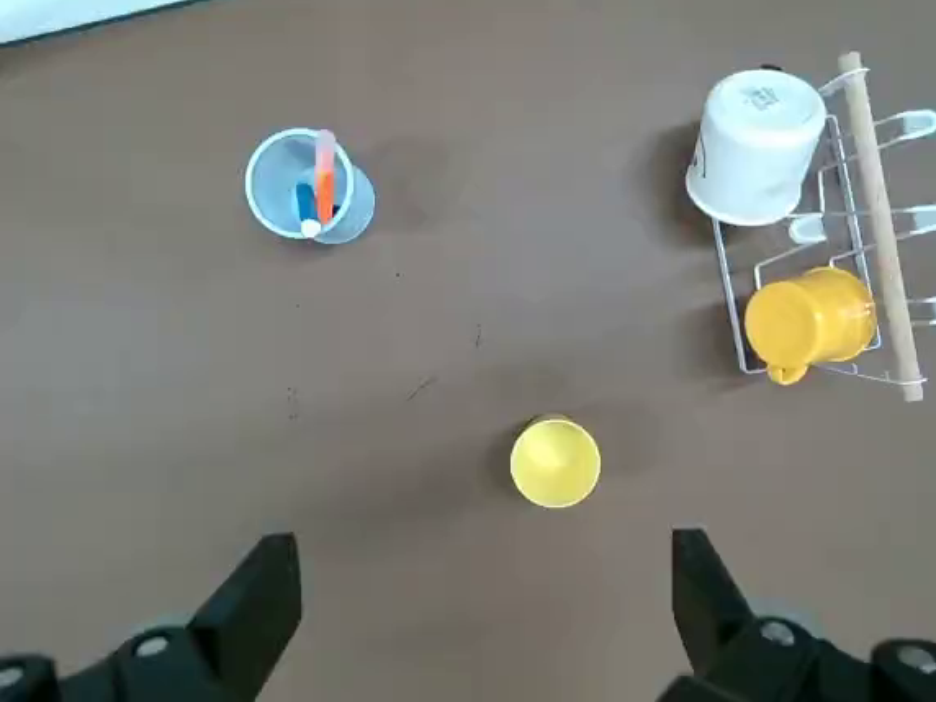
Before I pick it up, is the white mug wider than 20 cm?
=> no
Could you tell me whether the yellow IKEA cup at [812, 318] would fit into a gap 14 cm wide?
=> yes
The yellow IKEA cup at [812, 318]: how long? Use a full sentence.
=> Judging from the image, the yellow IKEA cup at [812, 318] is about 9.6 cm long.
